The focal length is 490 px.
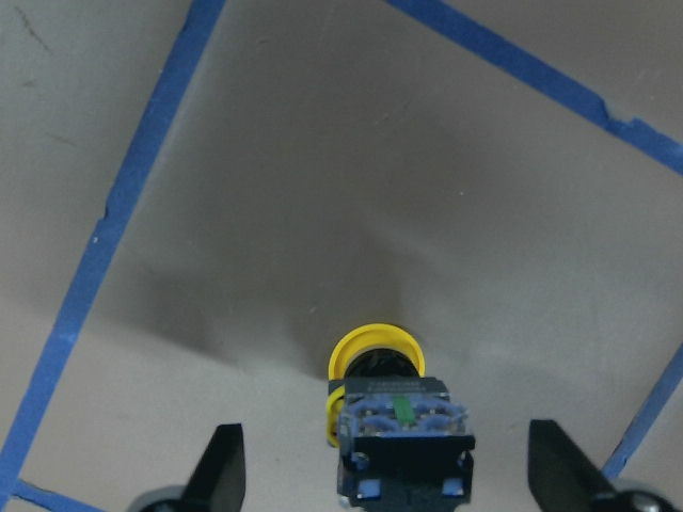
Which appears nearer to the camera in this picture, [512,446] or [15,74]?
[15,74]

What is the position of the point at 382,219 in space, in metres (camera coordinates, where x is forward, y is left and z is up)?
(0.192, -0.015, 0.015)

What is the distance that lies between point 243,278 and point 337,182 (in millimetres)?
52

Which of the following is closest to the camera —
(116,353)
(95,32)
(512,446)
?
(95,32)

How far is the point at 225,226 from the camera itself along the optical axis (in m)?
0.188

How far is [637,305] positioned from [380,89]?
14.0 centimetres

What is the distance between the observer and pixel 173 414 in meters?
0.202

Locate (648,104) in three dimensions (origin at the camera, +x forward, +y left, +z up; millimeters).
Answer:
(191, -118, 60)

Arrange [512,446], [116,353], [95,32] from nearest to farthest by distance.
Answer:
1. [95,32]
2. [116,353]
3. [512,446]

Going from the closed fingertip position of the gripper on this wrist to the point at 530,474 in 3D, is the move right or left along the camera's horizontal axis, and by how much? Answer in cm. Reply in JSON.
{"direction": "right", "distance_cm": 4.2}

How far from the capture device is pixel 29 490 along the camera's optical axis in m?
0.204

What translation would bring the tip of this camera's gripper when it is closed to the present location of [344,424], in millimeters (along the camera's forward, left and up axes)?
(-20, 13, 10)

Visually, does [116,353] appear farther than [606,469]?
No

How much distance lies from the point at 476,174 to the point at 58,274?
16.4 cm

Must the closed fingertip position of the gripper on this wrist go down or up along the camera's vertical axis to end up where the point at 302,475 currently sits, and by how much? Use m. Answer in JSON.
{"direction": "down", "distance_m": 0.036}

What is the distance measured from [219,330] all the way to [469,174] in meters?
0.115

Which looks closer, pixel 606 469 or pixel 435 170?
pixel 435 170

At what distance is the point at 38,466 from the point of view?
20.2cm

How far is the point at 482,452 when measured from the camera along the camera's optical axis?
0.711ft

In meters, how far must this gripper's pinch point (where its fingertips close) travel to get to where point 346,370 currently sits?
0.031

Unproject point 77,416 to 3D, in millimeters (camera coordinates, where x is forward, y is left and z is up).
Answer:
(199, 108, -64)

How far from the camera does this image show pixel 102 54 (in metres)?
0.173

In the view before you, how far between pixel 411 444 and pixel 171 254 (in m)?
0.114

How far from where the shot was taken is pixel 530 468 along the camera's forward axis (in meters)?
0.145

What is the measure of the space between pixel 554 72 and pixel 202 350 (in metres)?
0.173

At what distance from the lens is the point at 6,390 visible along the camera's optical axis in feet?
0.638

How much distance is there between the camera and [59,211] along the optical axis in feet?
0.599
